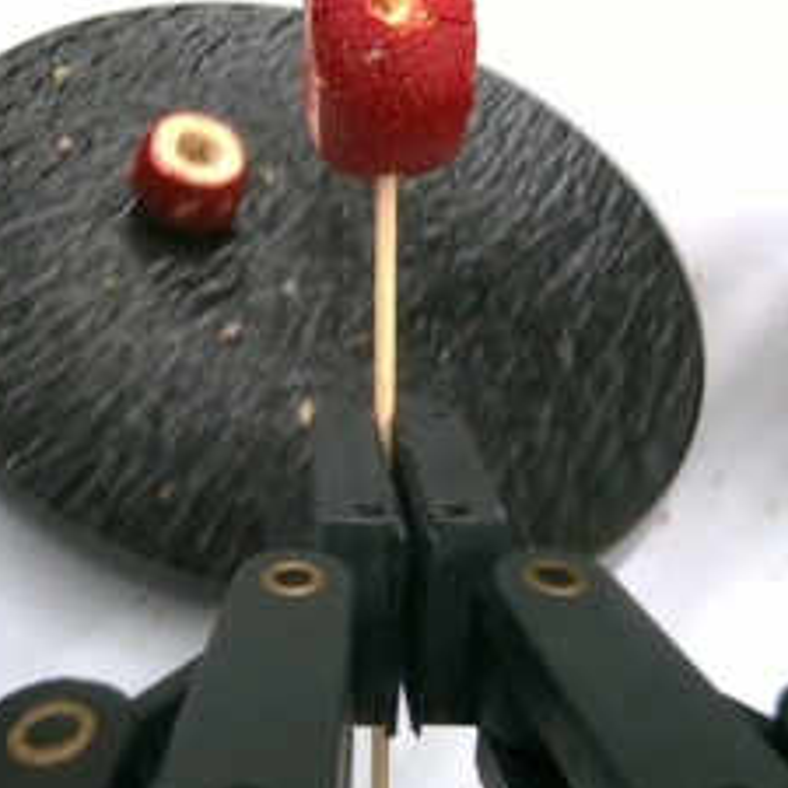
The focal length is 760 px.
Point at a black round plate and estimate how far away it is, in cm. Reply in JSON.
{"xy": [124, 351], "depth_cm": 17.6}
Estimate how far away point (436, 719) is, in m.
0.080
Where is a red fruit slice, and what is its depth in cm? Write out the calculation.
Location: (390, 40)
Edges: (306, 85), (474, 85)
Size in pixels = 474 - 306 = 168 px
True size ~ 1.9 cm
Depth = focal length * true size / size in pixels = 760 * 1.9 / 168 = 8.6 cm
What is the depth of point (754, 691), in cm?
16.9
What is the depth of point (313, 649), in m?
0.062
